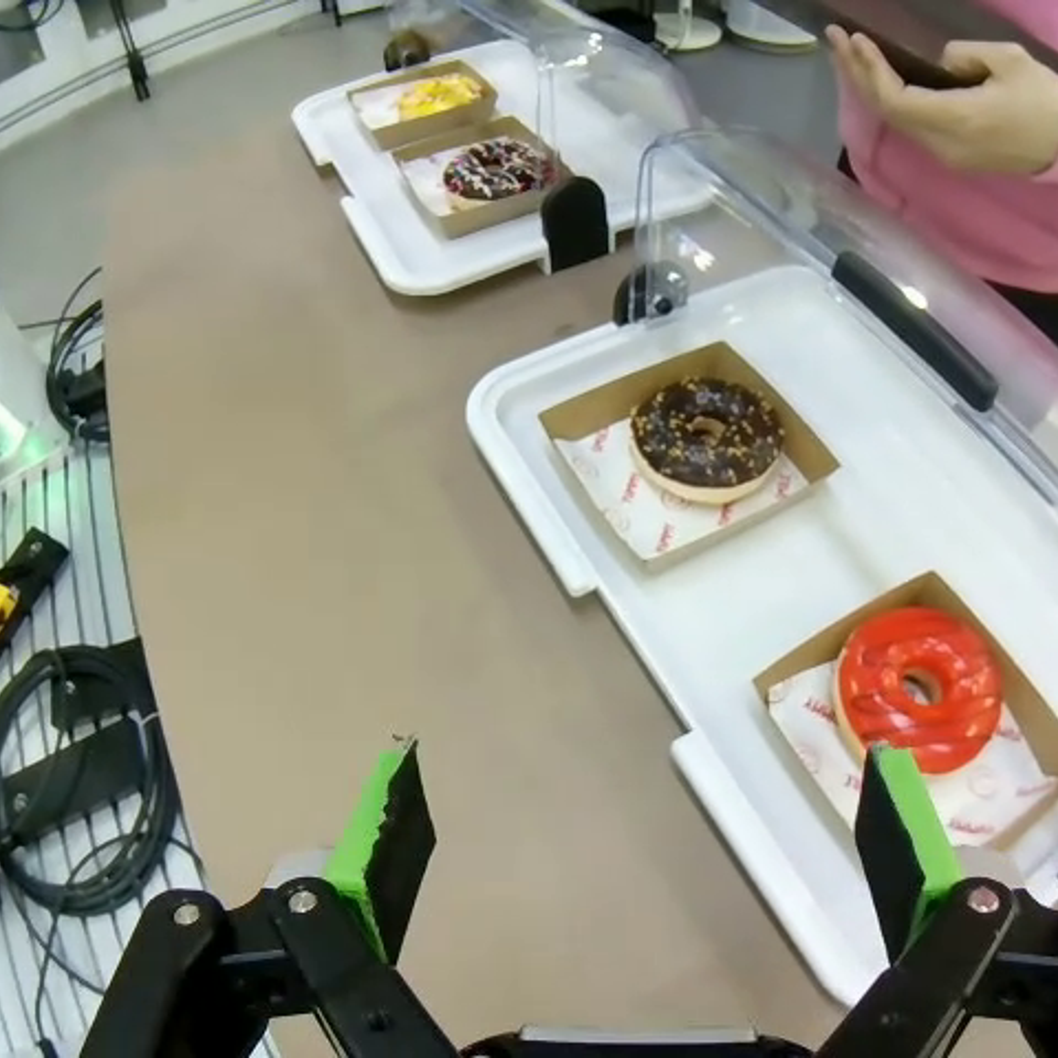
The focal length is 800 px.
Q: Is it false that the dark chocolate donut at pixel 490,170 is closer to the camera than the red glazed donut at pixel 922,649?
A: Yes
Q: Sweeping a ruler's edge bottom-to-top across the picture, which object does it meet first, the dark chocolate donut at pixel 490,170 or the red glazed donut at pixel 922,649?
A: The red glazed donut
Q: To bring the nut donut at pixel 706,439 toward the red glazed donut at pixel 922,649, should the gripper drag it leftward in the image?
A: No
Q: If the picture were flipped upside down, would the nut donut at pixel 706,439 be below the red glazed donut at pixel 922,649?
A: Yes
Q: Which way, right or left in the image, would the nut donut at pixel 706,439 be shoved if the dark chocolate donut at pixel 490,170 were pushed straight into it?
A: Right
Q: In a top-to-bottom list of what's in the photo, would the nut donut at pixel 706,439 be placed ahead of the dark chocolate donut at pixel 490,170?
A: No
